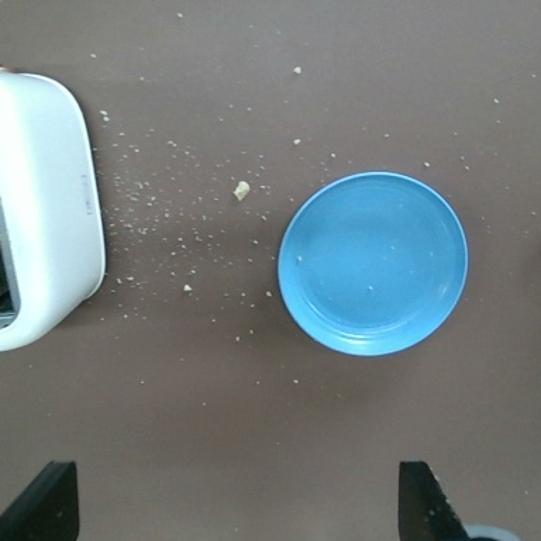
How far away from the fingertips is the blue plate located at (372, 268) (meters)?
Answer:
Approx. 0.441m
